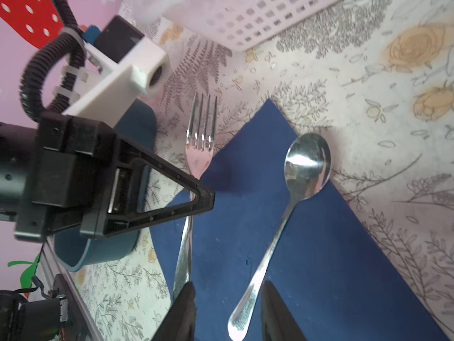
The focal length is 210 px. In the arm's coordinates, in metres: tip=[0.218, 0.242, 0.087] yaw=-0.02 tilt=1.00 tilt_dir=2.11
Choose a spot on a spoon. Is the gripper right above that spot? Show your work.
Spoon: at (307, 170)
Going straight down, the gripper lands at: (294, 277)
Error right in the picture ~ 0.022 m
Error up in the picture ~ 0.068 m
Picture right, in the arm's axes = (cos(yaw), sin(yaw)) = (cos(-0.02), sin(-0.02)) = (1.000, -0.020)
Picture up, in the arm's axes = (-sin(yaw), cos(yaw)) = (0.020, 1.000)
Move = error right * picture right + error up * picture up = 0.022 * (1.000, -0.020) + 0.068 * (0.020, 1.000) = (0.023, 0.068) m
New position = tip + move = (0.218, 0.242) + (0.023, 0.068) = (0.241, 0.310) m
Distance to move = sqrt(0.023**2 + 0.068**2) = 0.072 m
Lined up (within 0.02 m)? 0.072 >= 0.02, so no
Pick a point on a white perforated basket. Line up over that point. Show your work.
White perforated basket: at (238, 18)
Going straight down, the gripper lands at: (294, 277)
Error right in the picture ~ -0.008 m
Error up in the picture ~ 0.195 m
Picture right, in the arm's axes = (cos(yaw), sin(yaw)) = (cos(-0.02), sin(-0.02)) = (1.000, -0.020)
Picture up, in the arm's axes = (-sin(yaw), cos(yaw)) = (0.020, 1.000)
Move = error right * picture right + error up * picture up = -0.008 * (1.000, -0.020) + 0.195 * (0.020, 1.000) = (-0.004, 0.195) m
New position = tip + move = (0.218, 0.242) + (-0.004, 0.195) = (0.214, 0.437) m
Distance to move = sqrt((-0.004)**2 + 0.195**2) = 0.195 m
Lined up before the move (within 0.02 m)? 0.195 >= 0.02, so no
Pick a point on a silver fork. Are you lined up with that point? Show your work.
Silver fork: at (198, 143)
Going straight down, the gripper lands at: (294, 277)
Error right in the picture ~ -0.059 m
Error up in the picture ~ 0.101 m
Picture right, in the arm's axes = (cos(yaw), sin(yaw)) = (cos(-0.02), sin(-0.02)) = (1.000, -0.020)
Picture up, in the arm's axes = (-sin(yaw), cos(yaw)) = (0.020, 1.000)
Move = error right * picture right + error up * picture up = -0.059 * (1.000, -0.020) + 0.101 * (0.020, 1.000) = (-0.057, 0.102) m
New position = tip + move = (0.218, 0.242) + (-0.057, 0.102) = (0.161, 0.344) m
Distance to move = sqrt((-0.057)**2 + 0.102**2) = 0.117 m
Lined up (within 0.02 m)? 0.117 >= 0.02, so no
